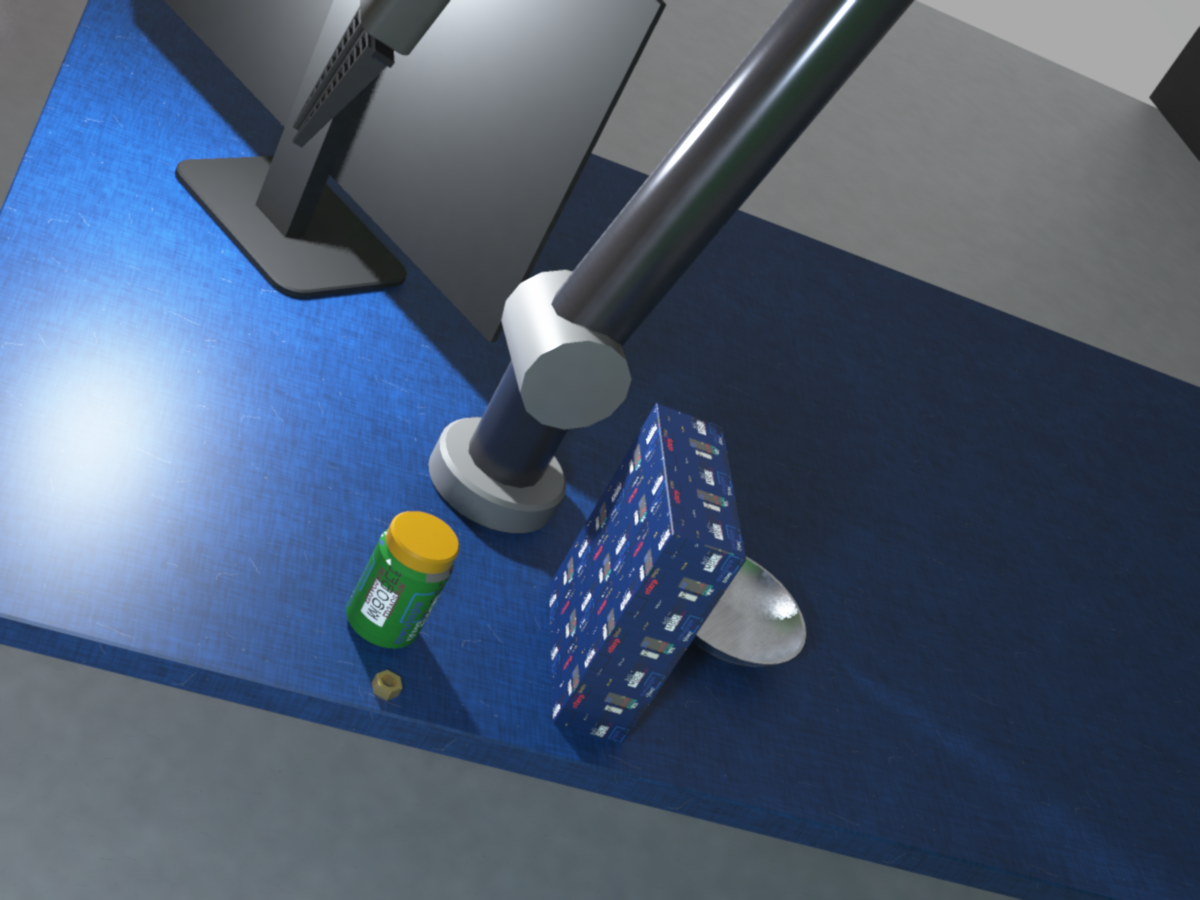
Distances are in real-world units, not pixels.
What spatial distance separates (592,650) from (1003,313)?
1.282 meters

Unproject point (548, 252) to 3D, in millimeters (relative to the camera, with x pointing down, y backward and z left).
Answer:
(-228, -1906, 59)

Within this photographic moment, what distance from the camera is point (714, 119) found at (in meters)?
1.290

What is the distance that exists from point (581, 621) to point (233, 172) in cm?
68.2

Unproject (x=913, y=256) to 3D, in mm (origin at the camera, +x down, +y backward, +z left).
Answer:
(-475, -4058, -769)

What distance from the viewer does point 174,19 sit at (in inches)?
76.34

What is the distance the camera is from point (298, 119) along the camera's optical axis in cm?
124.2

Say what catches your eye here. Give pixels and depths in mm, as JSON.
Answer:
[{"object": "nut", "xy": [387, 680], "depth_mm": 1261}, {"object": "jar", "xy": [403, 579], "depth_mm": 1244}]

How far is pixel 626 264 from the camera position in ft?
4.408

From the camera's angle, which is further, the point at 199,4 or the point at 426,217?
the point at 199,4

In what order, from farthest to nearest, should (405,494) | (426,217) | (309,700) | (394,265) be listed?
(394,265) > (426,217) > (405,494) > (309,700)

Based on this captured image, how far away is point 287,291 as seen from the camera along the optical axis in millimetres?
1601

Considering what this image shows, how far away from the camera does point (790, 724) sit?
4.729 feet

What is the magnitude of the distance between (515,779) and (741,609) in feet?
2.286

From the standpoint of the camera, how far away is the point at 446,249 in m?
1.553

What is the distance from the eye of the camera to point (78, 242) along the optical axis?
1522 mm

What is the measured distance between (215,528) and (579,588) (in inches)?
11.68

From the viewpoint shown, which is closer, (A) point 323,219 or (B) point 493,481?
(B) point 493,481
